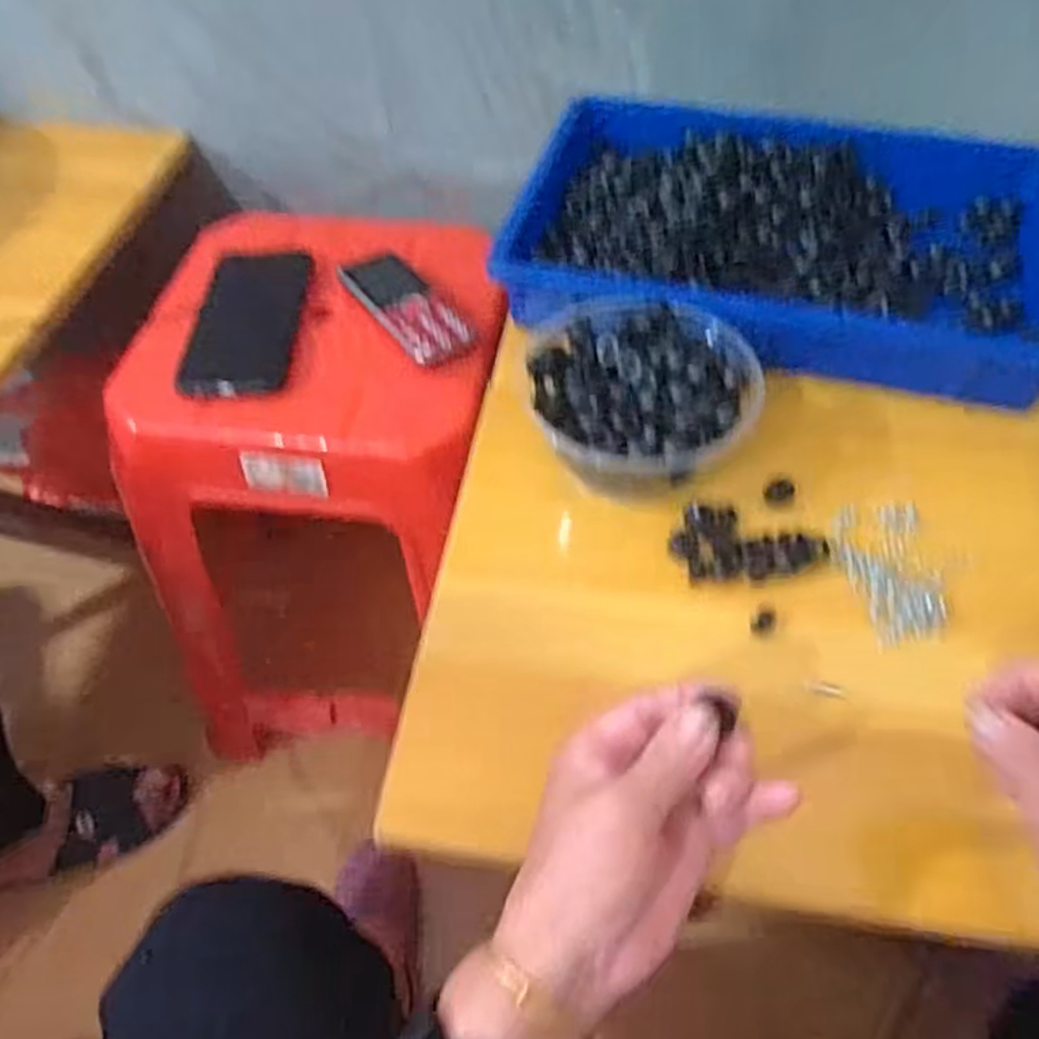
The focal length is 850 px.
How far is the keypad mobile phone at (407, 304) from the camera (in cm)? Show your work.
Edge pixels: (364, 259), (457, 357)
Real size parallel to the image plane ≈ 10.1 cm
Size in the image = √((457 − 364)² + (357 − 259)²) = 135 px
Distance = focal length × real size ÷ size in the image = 850 × 10.1 ÷ 135 = 63.6 cm
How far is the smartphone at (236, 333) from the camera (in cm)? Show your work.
Edge pixels: (262, 253), (228, 398)
Real size parallel to the image plane ≈ 11.1 cm
Size in the image = √((262 − 228)² + (398 − 253)²) = 149 px
Distance = focal length × real size ÷ size in the image = 850 × 11.1 ÷ 149 = 63.3 cm
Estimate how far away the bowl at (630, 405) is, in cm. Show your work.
Edge pixels: (529, 394), (765, 394)
Real size parallel to the image plane ≈ 13.8 cm
Size in the image = 765 − 529 = 236 px
Distance = focal length × real size ÷ size in the image = 850 × 13.8 ÷ 236 = 49.7 cm
